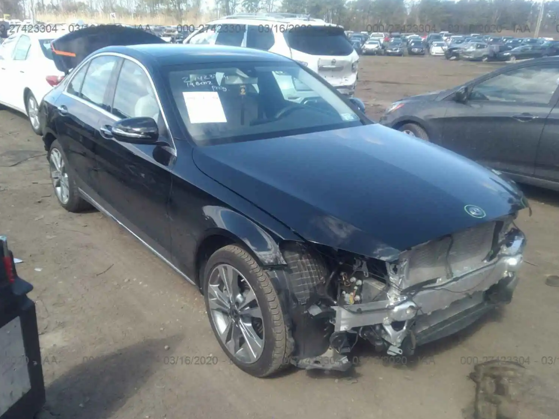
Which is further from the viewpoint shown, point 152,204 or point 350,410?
point 152,204

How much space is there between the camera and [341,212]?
9.45ft

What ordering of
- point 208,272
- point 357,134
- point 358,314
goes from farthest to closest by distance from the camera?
point 357,134 > point 208,272 > point 358,314

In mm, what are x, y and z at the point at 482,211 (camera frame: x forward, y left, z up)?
(3119, -1153, -15)

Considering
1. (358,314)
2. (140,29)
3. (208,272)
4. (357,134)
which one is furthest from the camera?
(140,29)

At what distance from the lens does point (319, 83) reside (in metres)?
4.70

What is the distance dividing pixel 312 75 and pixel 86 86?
204 cm

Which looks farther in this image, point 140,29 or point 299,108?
point 140,29

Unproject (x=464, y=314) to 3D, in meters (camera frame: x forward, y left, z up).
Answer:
(3.31, -1.12, -0.64)

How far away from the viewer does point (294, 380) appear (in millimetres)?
3219

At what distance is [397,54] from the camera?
1518 inches

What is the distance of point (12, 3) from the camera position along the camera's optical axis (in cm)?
6186

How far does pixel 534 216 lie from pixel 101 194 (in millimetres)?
4513

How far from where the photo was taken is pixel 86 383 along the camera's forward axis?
10.4ft

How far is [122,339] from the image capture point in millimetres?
3578

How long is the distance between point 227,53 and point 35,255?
2.43m

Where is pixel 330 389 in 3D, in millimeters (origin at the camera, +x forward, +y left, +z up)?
(3160, -300, -1055)

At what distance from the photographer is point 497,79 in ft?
21.6

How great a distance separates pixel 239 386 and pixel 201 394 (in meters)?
0.22

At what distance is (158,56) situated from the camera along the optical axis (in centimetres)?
413

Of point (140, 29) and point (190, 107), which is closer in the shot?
point (190, 107)

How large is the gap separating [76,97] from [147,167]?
5.62 ft

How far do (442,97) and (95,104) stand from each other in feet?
14.4
